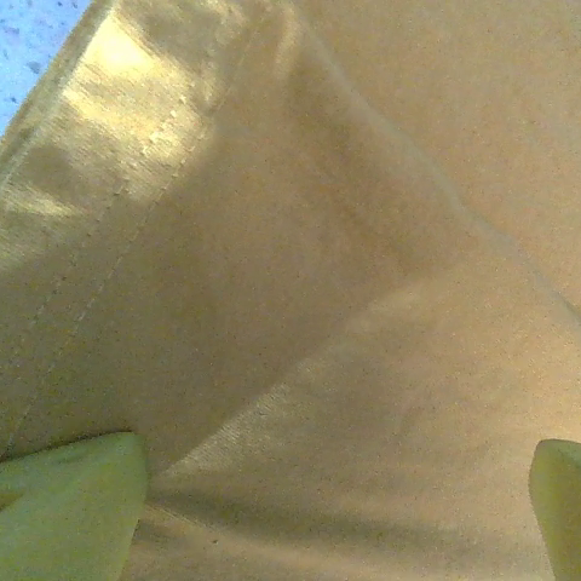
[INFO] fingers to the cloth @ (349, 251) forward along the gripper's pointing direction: 32 mm
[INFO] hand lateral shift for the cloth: right 3 mm
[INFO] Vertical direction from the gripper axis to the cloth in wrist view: up
